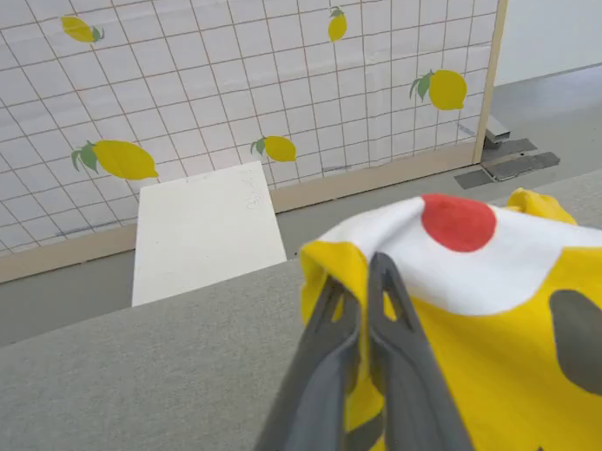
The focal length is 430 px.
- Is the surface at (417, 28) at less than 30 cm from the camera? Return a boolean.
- false
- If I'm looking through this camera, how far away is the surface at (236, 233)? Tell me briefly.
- Its depth is about 67.9 cm.
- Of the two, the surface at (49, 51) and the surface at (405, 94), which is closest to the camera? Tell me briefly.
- It's the surface at (49, 51).
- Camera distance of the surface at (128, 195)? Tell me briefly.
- Roughly 79.8 cm from the viewpoint.
